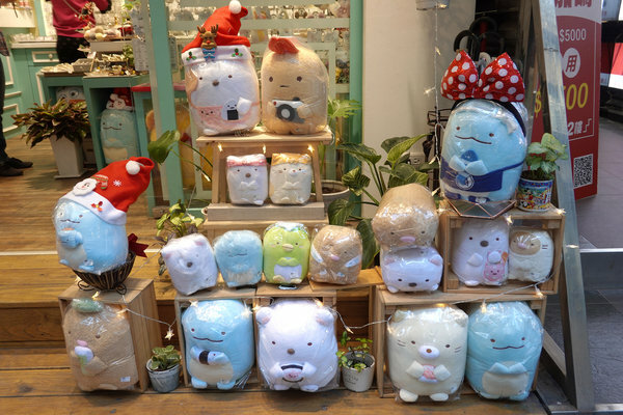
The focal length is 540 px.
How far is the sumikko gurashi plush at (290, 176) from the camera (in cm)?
203.3
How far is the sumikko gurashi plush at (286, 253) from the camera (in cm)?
175.7
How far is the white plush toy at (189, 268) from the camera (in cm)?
169.3
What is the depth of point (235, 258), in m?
1.690
